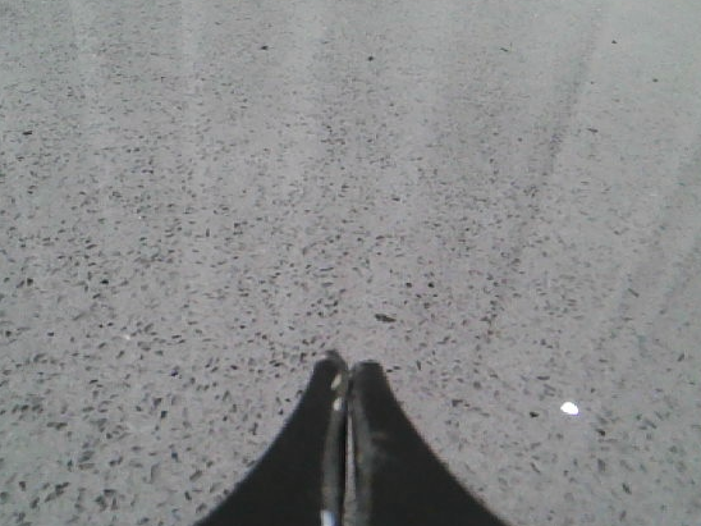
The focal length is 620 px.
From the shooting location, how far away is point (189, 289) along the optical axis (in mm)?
192

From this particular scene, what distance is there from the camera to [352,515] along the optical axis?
0.318 ft

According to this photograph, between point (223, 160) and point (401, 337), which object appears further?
point (223, 160)

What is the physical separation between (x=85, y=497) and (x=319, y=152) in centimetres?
16.4

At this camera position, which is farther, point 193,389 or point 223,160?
point 223,160

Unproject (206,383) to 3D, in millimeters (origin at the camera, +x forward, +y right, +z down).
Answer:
(167, -38, 31)

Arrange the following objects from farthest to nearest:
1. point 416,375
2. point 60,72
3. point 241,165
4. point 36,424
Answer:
point 60,72 → point 241,165 → point 416,375 → point 36,424

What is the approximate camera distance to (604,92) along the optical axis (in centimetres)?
34.8

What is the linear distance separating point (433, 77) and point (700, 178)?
0.141 metres

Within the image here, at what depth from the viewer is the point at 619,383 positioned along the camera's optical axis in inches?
7.18

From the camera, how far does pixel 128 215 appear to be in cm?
21.7

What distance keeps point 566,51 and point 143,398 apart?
343 millimetres

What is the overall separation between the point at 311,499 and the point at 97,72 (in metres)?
0.281

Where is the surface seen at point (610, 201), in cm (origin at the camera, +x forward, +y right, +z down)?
(25.9, 10.7, -2.5)

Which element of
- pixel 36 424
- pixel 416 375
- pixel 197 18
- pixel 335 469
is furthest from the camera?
pixel 197 18

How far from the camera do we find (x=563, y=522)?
0.485 ft

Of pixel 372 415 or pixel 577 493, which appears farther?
pixel 577 493

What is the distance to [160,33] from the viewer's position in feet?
1.130

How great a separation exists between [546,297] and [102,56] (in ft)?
0.803

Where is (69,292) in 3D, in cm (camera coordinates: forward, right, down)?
(18.6, -8.3, 0.9)

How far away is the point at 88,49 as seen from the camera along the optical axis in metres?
0.317

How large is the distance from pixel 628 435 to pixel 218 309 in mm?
119

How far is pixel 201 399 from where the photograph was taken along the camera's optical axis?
16.2 cm
